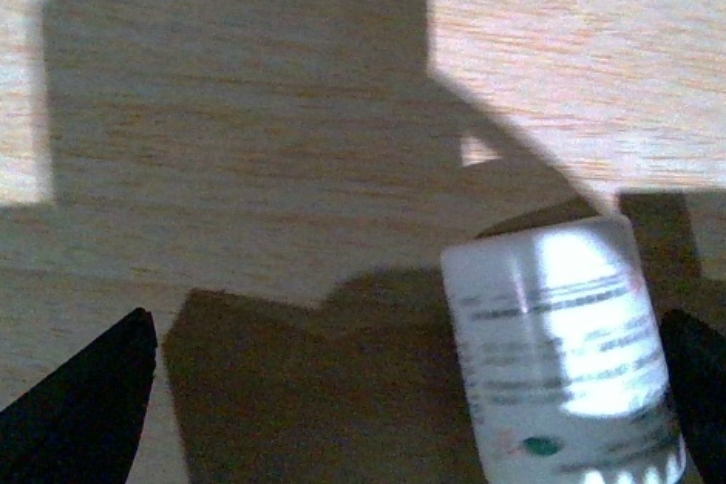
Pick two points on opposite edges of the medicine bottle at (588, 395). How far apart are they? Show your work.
Actual size ~ 2.9 cm
Endpoints: (470, 414), (668, 383)
Apparent size = sqrt((668 - 470)**2 + (414 - 383)**2) = 200 px
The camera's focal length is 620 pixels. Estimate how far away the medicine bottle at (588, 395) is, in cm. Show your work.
Distance from the camera = focal length * actual size / apparent size = 620 * 2.9 / 200 = 9.0 cm
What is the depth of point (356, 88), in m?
0.111
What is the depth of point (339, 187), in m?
0.110
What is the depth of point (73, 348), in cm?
10.6
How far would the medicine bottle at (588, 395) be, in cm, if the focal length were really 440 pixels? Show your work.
Distance from the camera = focal length * actual size / apparent size = 440 * 2.9 / 200 = 6.4 cm
